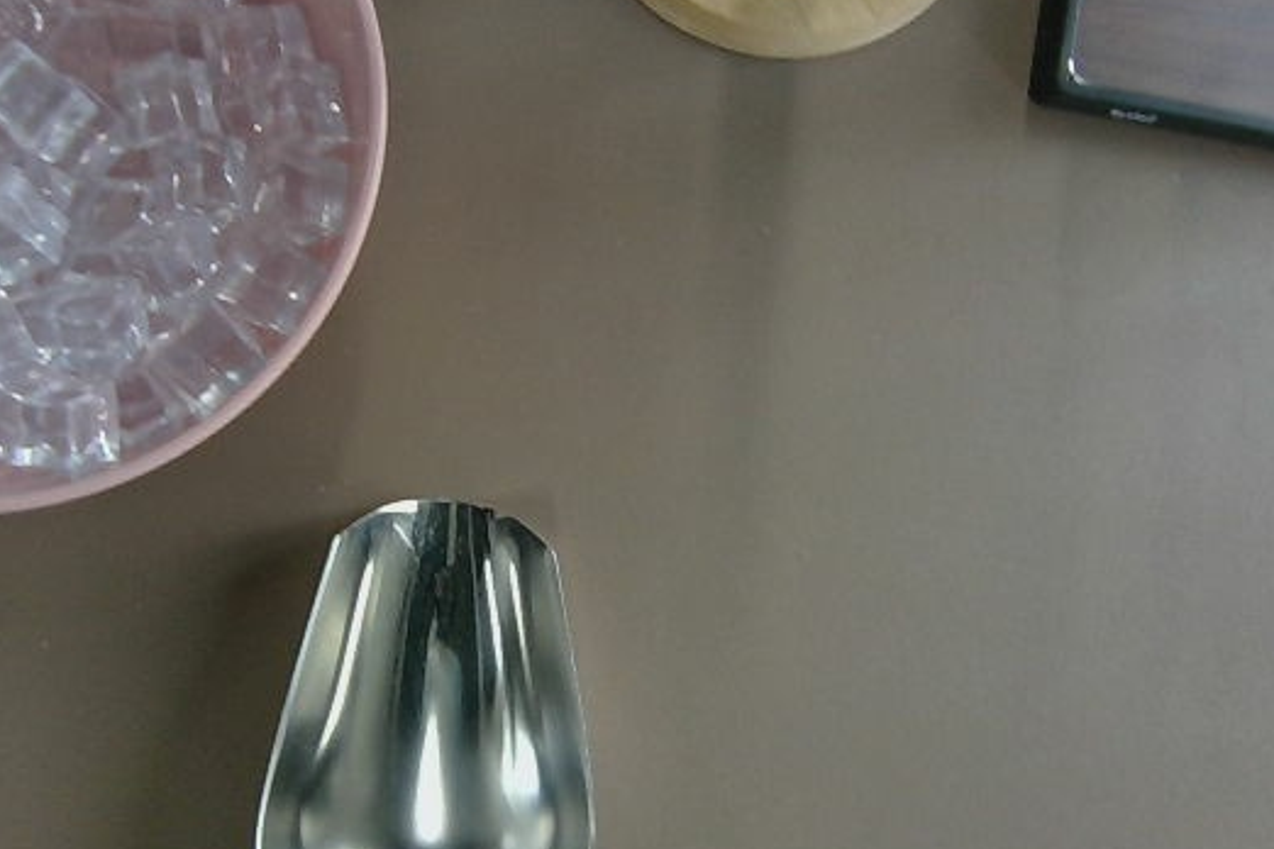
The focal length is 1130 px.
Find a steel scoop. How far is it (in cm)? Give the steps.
Position in the image: (425, 752)
Edges: (274, 741), (584, 741)
Apparent size = 584 − 274 = 310 px
Actual size ≈ 9.3 cm
Distance = focal length × actual size / apparent size = 1130 × 9.3 / 310 = 33.9 cm
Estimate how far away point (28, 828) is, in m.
0.359
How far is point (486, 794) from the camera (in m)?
0.345
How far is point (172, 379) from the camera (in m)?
0.300
